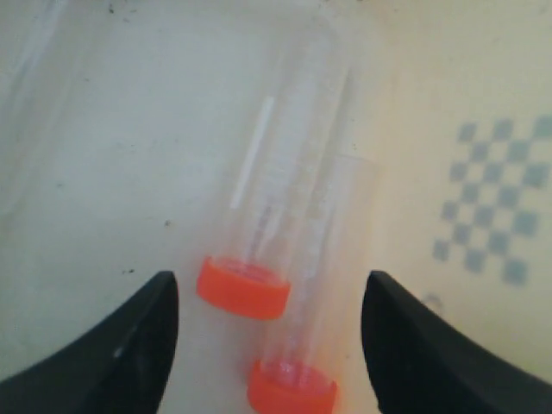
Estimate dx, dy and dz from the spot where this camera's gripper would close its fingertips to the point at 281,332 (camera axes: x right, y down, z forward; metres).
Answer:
(0.003, 0.026, 0.053)

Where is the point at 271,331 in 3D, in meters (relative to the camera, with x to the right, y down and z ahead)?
(-0.001, 0.057, 0.172)

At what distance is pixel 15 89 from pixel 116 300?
8.4 centimetres

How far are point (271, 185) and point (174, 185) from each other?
3.8 cm

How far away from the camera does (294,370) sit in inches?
6.80

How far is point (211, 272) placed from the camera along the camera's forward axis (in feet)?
0.54

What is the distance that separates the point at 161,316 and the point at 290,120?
9.8cm

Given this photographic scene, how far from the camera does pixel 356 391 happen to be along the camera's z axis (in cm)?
17.8

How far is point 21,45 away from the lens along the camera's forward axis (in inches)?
6.00

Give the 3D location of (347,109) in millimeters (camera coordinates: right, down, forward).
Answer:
(30, -33, 177)

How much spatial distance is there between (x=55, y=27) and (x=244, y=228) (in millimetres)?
101

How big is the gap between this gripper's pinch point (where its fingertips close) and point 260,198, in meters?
0.06

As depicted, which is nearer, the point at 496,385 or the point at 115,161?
the point at 496,385

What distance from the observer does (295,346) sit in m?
0.17

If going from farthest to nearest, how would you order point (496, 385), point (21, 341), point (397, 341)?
point (21, 341) > point (397, 341) > point (496, 385)

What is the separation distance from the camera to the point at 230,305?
16.5cm

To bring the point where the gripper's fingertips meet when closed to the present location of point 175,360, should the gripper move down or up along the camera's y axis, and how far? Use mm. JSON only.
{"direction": "down", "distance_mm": 34}

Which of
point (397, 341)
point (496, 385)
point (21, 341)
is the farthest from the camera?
point (21, 341)

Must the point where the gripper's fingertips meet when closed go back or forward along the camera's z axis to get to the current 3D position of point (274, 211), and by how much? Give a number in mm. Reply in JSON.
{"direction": "forward", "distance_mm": 50}

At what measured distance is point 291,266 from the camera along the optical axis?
0.565 ft

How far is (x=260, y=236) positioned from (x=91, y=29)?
9.9cm

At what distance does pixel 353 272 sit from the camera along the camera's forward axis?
0.17 meters

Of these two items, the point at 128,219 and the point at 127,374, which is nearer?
the point at 127,374

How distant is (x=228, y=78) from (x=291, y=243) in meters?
0.07

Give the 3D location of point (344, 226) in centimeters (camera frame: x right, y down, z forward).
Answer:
(2.9, 1.5, 17.5)

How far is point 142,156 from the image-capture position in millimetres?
162
